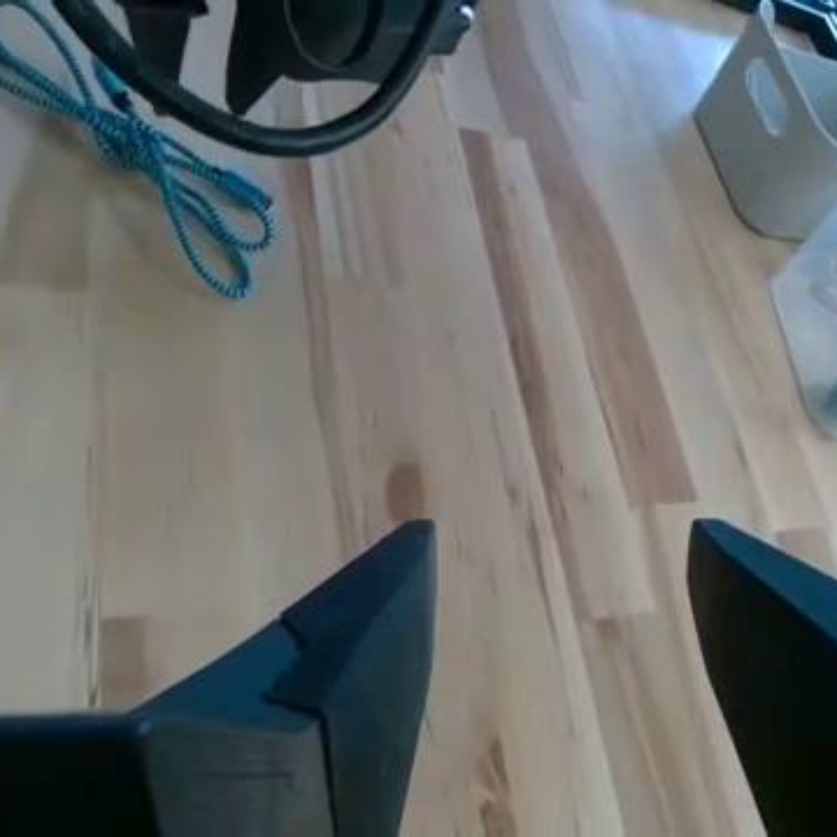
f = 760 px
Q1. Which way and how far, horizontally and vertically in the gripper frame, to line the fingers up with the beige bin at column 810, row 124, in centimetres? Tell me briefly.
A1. Shift 17.1 cm right and 6.3 cm up.

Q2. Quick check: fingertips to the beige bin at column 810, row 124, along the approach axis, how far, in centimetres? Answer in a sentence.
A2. Along the tool axis, the beige bin at column 810, row 124 sits beyond the tool tip by 38.4 cm.

